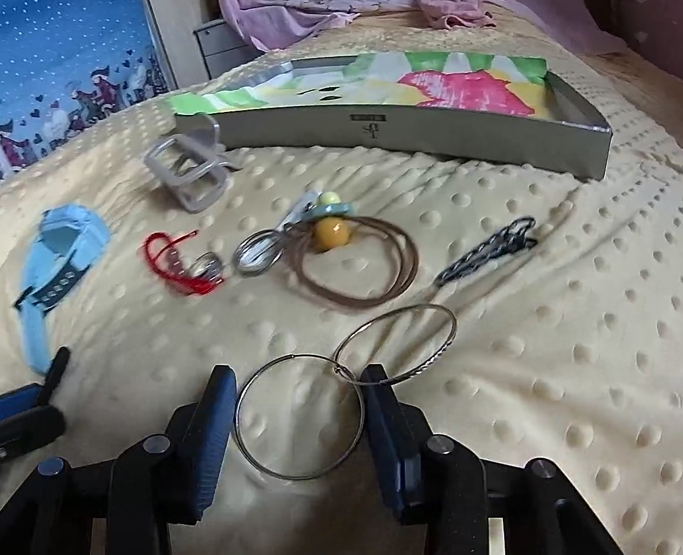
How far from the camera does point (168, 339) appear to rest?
14.4 centimetres

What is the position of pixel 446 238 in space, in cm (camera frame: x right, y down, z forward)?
(4.9, -1.8, 16.5)

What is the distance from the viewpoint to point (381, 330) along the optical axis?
13.2cm

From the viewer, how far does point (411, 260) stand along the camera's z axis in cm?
15.7

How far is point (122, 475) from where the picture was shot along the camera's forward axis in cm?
5.8

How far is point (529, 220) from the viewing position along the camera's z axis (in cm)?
16.1

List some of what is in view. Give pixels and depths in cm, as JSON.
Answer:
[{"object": "tray", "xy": [410, 120], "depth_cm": 21.1}]

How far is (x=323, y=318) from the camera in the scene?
0.140m

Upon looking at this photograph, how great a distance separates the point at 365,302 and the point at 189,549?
11.1 centimetres

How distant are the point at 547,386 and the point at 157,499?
11.7 cm

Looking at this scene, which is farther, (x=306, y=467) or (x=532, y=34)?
(x=532, y=34)

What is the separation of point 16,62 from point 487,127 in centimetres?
104.3

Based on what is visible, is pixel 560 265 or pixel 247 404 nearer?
pixel 247 404

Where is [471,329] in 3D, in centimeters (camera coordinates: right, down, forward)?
(4.6, 1.8, 12.2)

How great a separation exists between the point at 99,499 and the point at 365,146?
23.8 centimetres

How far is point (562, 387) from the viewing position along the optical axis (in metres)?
0.104

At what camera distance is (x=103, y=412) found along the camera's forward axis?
0.117 m

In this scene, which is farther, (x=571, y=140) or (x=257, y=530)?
(x=571, y=140)
